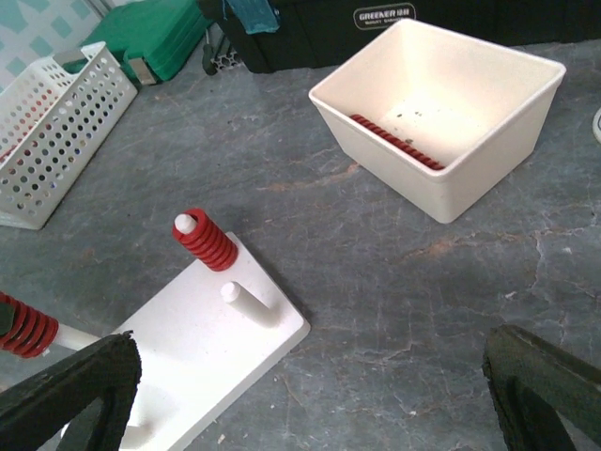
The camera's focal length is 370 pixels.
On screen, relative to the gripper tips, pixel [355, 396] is lower.
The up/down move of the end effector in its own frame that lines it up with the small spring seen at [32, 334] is 9.4 centimetres down.
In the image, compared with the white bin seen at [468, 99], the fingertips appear lower.
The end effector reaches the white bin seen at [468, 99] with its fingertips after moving 13.3 centimetres right, 3.0 centimetres up and 24.1 centimetres forward.
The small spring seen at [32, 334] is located 22.0 centimetres from the end effector's fingertips.
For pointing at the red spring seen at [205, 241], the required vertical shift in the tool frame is down.
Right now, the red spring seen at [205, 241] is 19.4 centimetres from the gripper tips.
